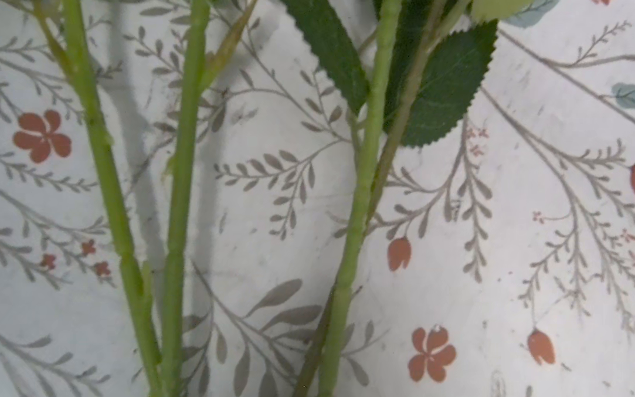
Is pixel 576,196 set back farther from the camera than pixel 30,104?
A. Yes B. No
A

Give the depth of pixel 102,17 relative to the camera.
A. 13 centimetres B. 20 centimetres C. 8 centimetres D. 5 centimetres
A

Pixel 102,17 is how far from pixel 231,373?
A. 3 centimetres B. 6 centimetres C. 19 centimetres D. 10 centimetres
D

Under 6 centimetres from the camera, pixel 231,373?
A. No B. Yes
A

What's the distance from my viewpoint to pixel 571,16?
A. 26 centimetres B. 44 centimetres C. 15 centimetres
C

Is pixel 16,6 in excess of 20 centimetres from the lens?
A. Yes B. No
B

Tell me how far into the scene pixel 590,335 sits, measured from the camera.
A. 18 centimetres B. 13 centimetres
B

